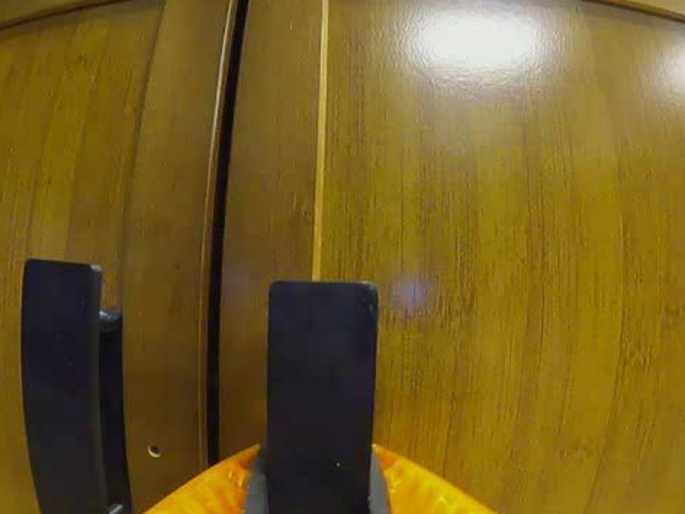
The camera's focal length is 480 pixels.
### At what distance from the camera does point <21, 79> appear? A rough figure will do.
~17 centimeters.

### If I drew a straight line from point <3, 15> to point <462, 352>, how long would it be? A rough figure will do.
~30 centimeters.

### Give the depth of point <462, 352> relative to the camera. A rough figure will do.
~15 centimeters.

### What depth does the camera see point <320, 150> at? A rough figure will do.
~16 centimeters.

### Need depth of point <3, 15> from the camera. A rough figure will do.
~17 centimeters.

